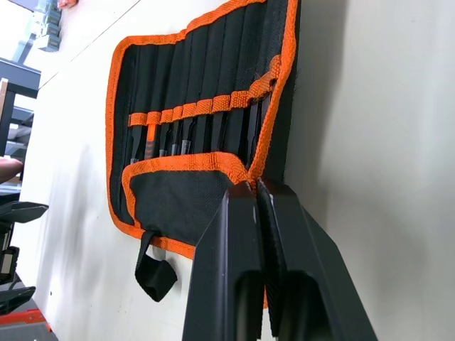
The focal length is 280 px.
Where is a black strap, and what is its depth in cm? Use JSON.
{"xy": [155, 275], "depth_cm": 17.4}
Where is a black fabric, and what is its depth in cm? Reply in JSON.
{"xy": [179, 202], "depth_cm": 17.4}
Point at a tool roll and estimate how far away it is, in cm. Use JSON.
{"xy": [200, 99], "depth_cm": 17.7}
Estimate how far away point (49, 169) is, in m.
0.490
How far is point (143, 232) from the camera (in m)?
0.200
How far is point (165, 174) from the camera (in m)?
0.186
